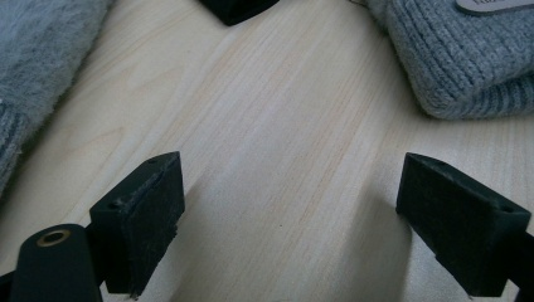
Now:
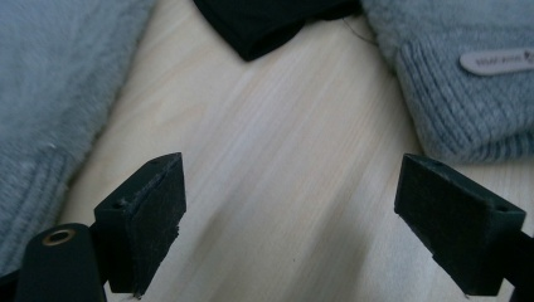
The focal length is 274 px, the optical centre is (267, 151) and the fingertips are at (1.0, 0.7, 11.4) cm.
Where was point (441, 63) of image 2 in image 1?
[436, 7]
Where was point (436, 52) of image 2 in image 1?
out of view
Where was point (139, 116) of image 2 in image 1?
[109, 81]
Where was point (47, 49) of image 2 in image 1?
out of view
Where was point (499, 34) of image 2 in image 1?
out of view
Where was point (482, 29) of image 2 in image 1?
out of view
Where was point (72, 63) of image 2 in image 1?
[26, 14]
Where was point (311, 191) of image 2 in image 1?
[299, 153]
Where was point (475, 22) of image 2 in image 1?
out of view
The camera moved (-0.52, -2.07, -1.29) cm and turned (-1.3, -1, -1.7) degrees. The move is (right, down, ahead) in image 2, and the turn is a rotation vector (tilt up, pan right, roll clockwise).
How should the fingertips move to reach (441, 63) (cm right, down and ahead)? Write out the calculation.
In image 1: (436, 7)
Lens distortion: small
With the camera's turn undone = (436, 7) rotated by (1.3, 1, 1.7) degrees = (449, 3)
Parallax in y = 3 - 63 = -60 px
Pixels from centre = 3 - 151 = -148 px
Depth = (focal length * move down - pixels from centre * move ahead) / parallax = (274 * (-2.07) - (-148) * (-1.29)) / (-60) = (-567.18 - 190.92) / (-60) = -758.1 / (-60) = 12.6 cm
Right of the camera = (x - centre x) * depth / focal length = (441 - 267) * 12.6 / 274 = 8.0 cm
Down from the camera = (y - centre y) * depth / focal length = (63 - 151) * 12.6 / 274 = -4.0 cm
From the fingertips = (right, down, depth) - fingertips = (8.0, -4.0, 12.6) - (1.0, 0.7, 11.4) = (7.0, -4.7, 1.2) cm
Between the fingers? no
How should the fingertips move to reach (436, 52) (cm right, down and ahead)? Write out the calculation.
In image 1: out of view, so can't triangulate
Depth ~ 12.8 cm
Right of the camera = (x - centre x) * depth / focal length = (436 - 267) * 12.8 / 274 = 7.9 cm
Down from the camera = (y - centre y) * depth / focal length = (52 - 151) * 12.8 / 274 = -4.6 cm
From the fingertips = (right, down, depth) - fingertips = (7.9, -4.6, 12.8) - (1.0, 0.7, 11.4) = (6.9, -5.3, 1.4) cm
Between the fingers? no
